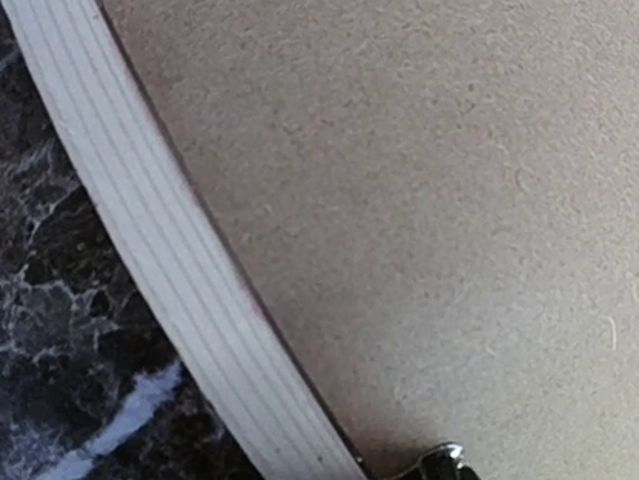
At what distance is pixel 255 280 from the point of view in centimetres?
9.1

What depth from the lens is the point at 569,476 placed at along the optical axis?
0.342 ft

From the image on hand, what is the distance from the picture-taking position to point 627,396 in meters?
0.106

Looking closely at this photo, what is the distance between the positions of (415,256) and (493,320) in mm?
21

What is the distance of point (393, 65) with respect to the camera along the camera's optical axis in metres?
0.093

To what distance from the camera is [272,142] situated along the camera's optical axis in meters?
0.091

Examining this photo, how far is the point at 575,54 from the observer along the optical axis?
100 mm

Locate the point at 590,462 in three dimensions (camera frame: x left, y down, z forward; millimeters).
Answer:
(-63, 53, 105)

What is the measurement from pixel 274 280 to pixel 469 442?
0.052m

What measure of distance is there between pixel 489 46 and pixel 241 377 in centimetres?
7.7

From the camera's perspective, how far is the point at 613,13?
0.102 metres

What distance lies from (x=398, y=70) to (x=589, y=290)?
6.1 centimetres

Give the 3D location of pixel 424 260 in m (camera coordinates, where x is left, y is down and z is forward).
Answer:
(-0.019, 0.004, 0.096)

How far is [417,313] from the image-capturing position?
3.79 inches

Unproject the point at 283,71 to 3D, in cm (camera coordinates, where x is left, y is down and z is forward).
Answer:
(0.7, -3.0, 9.0)

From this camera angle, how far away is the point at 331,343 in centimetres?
9.4

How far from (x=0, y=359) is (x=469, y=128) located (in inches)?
4.02

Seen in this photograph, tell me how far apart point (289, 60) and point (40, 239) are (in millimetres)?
57
